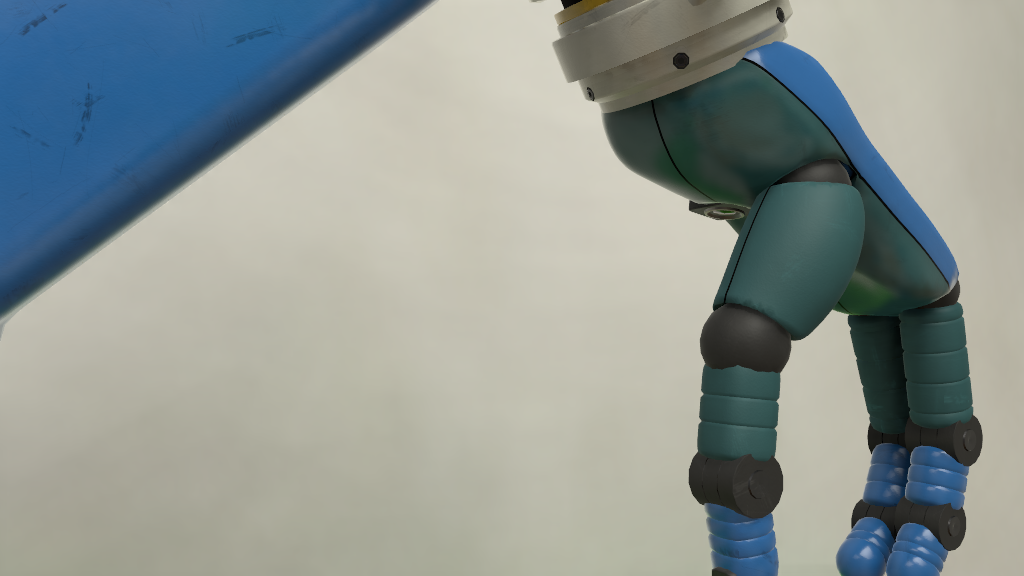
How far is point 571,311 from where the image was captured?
61.2cm

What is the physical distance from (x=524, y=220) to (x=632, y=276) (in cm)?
10.8

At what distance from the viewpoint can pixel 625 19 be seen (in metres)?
0.227

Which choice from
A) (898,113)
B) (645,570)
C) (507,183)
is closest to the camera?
(507,183)

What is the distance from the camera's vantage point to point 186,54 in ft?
0.620

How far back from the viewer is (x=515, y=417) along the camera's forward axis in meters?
0.574

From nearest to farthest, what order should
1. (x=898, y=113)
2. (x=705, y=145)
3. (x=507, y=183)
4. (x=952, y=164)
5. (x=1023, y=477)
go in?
(x=705, y=145)
(x=507, y=183)
(x=898, y=113)
(x=952, y=164)
(x=1023, y=477)

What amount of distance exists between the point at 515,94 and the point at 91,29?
1.382 ft

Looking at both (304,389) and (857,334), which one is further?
(304,389)

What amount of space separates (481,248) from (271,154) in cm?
14.5

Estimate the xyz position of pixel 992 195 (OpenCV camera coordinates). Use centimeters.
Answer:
(56.6, -10.9, 109.3)

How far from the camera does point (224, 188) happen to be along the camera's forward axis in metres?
0.455

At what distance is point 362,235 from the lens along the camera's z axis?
0.507 meters

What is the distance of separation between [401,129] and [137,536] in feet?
0.831

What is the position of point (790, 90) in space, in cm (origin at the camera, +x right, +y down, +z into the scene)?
(7.0, -5.0, 23.4)

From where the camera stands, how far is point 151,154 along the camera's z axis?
18.9 centimetres

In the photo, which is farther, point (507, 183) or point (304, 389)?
point (507, 183)

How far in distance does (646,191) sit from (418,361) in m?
0.235

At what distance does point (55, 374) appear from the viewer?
399 millimetres

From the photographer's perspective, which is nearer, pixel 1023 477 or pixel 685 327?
pixel 685 327

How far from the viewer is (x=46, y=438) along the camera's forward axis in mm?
396

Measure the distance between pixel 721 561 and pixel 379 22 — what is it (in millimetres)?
153

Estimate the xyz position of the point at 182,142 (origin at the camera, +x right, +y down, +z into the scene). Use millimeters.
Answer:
(-68, -30, 191)
